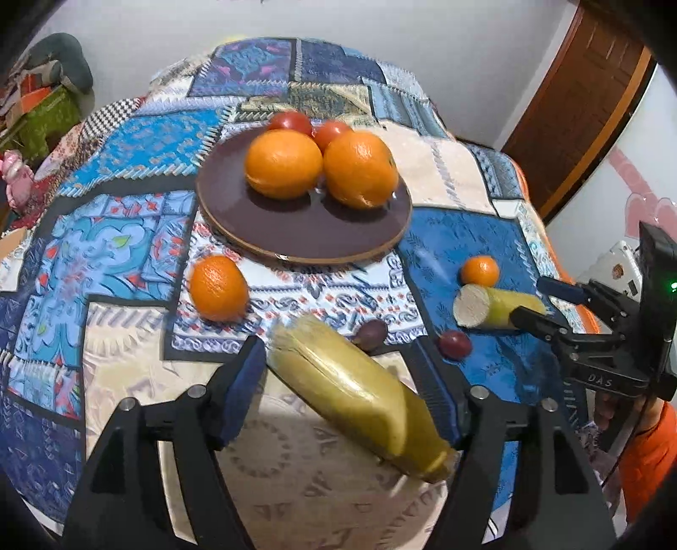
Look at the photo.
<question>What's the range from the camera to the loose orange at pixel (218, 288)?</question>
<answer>0.124 metres from the camera.</answer>
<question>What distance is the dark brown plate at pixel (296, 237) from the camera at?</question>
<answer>About 0.192 metres.</answer>
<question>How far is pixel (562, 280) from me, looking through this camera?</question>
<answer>I'd estimate 0.264 metres.</answer>
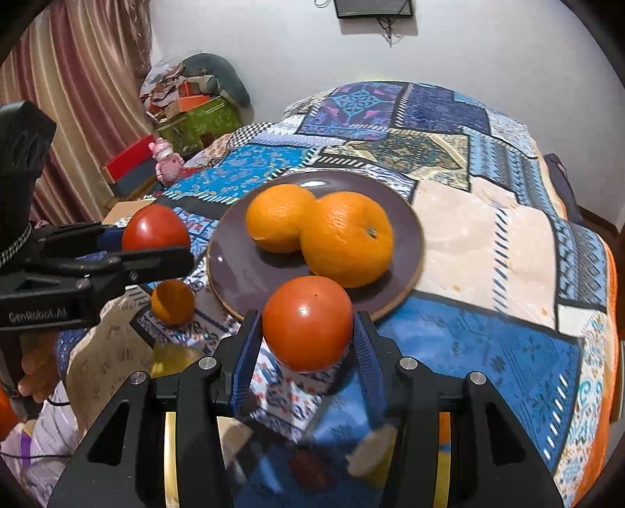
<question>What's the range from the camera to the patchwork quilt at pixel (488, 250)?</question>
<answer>0.171 metres from the camera.</answer>
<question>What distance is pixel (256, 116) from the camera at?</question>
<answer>About 1.495 metres.</answer>
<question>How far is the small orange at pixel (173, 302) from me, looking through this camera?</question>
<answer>I'd estimate 0.164 metres.</answer>
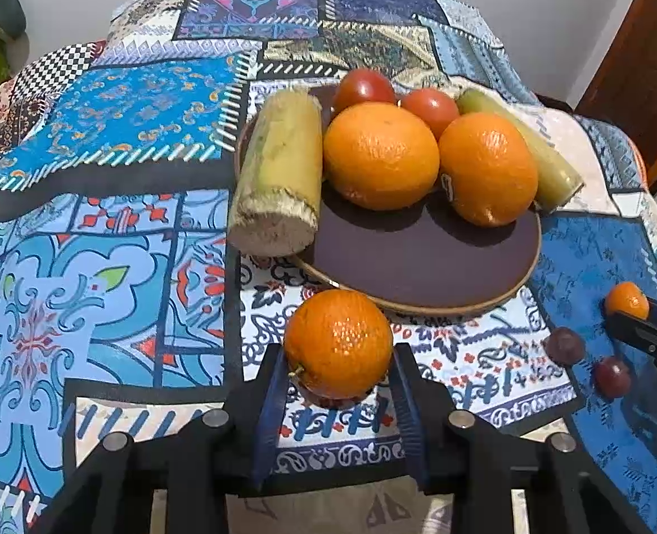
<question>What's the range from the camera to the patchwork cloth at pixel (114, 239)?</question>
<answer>0.153 metres from the camera.</answer>
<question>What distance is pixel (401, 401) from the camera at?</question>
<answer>About 0.093 metres.</answer>
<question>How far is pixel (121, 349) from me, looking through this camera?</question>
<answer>I'd estimate 0.117 metres.</answer>
